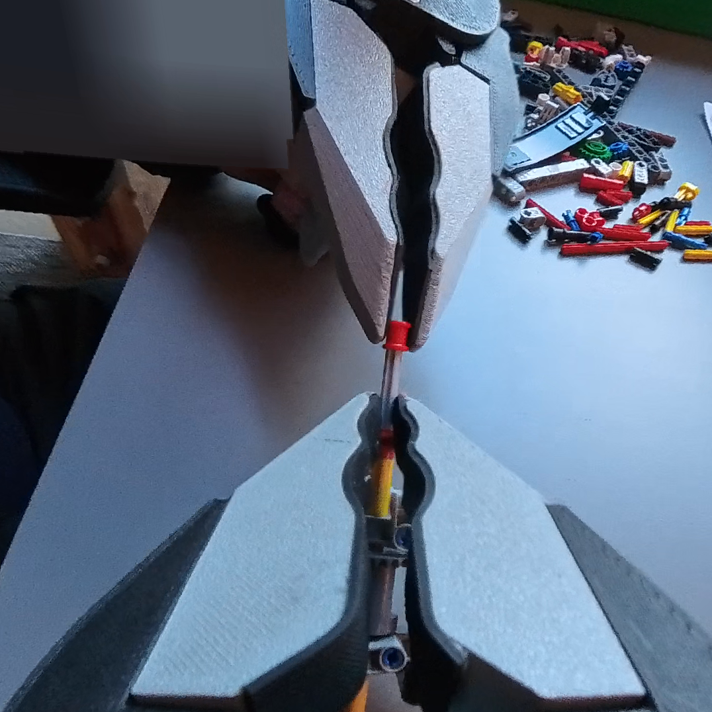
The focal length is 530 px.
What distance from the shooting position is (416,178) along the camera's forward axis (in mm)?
183

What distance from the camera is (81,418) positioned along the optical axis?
215 mm

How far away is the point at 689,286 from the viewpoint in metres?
0.286

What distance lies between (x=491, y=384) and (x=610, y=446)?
0.057m

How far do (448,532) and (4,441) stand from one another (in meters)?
0.292

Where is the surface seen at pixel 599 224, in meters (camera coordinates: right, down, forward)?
(0.136, -0.068, 0.306)

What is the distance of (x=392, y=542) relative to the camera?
12.7 cm

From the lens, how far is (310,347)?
0.805 ft

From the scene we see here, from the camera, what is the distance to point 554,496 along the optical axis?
0.201 m

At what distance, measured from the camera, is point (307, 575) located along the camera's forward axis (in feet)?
0.250

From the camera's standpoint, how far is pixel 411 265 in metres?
0.165

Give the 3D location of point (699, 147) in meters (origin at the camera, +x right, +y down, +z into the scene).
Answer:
(0.232, -0.133, 0.375)
